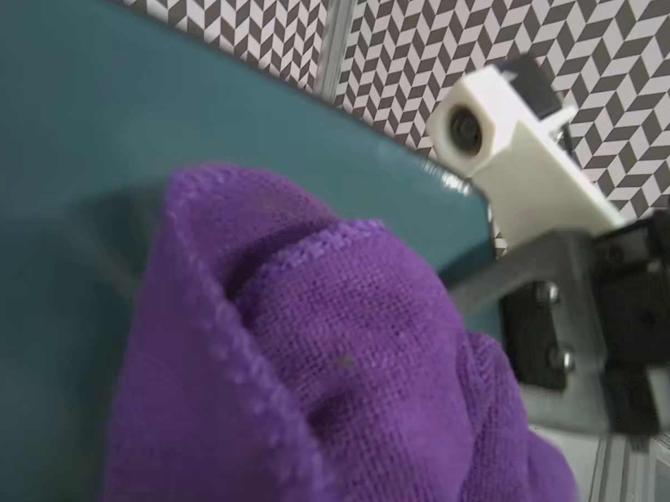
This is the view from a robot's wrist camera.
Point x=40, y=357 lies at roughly 64 mm from the camera.
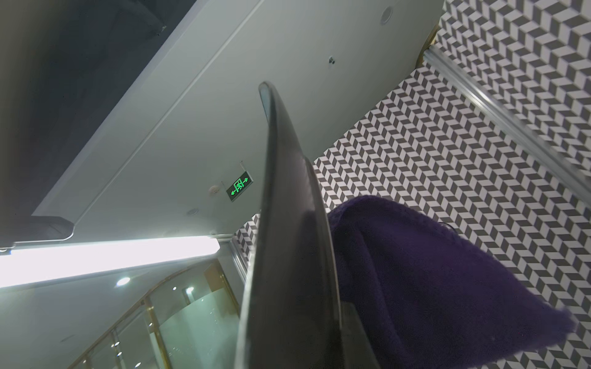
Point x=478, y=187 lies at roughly 598 mm from the camera.
